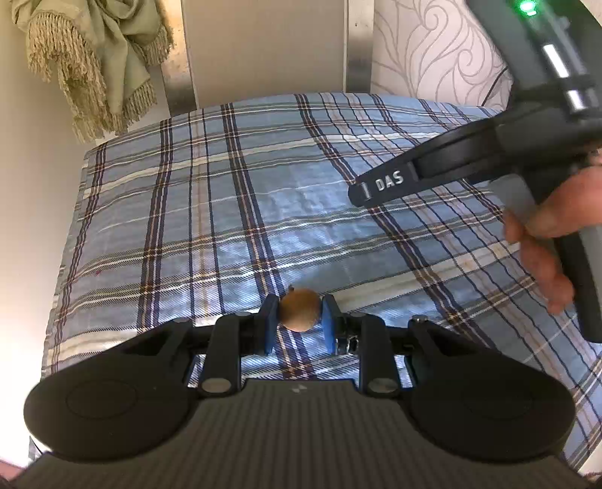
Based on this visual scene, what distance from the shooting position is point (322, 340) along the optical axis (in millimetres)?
153

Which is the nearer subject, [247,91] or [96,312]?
[96,312]

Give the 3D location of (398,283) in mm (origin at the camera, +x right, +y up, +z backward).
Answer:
(67, -32, -182)

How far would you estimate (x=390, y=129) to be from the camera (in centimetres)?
36.9

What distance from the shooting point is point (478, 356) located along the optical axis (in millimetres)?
61

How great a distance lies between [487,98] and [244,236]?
821 millimetres

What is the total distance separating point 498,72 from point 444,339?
88.1cm

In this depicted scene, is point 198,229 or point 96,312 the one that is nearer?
point 96,312

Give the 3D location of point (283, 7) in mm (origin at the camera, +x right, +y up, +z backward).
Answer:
(-28, 395, -365)

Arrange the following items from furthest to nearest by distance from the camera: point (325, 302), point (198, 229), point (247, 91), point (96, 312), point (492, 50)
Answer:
point (492, 50) → point (247, 91) → point (198, 229) → point (96, 312) → point (325, 302)

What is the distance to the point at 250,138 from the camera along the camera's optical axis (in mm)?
336

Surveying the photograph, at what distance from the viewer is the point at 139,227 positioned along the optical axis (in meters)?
0.229

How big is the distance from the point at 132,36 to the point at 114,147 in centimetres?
17.9

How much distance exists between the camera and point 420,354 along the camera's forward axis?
71 millimetres

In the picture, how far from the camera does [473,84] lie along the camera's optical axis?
583mm

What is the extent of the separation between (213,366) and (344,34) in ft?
1.797

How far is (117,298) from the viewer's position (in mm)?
172

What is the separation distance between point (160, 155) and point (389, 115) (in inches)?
13.29

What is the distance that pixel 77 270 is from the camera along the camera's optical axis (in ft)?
0.656

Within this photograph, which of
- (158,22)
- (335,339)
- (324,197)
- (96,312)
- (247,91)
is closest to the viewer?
(335,339)

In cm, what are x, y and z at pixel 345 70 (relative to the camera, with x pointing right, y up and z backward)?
(8.6, 31.7, -46.8)

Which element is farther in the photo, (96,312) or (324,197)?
(324,197)

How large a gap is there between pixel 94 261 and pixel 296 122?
29.7 centimetres
